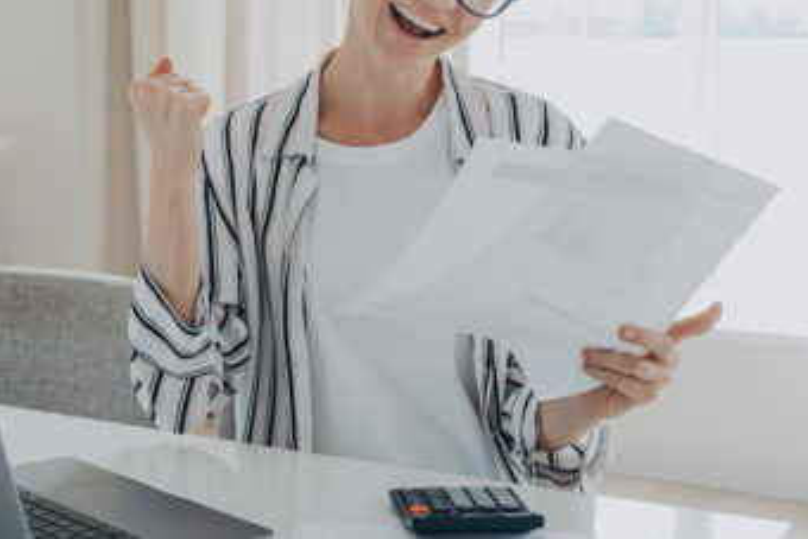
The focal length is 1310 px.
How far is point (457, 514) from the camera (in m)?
1.010
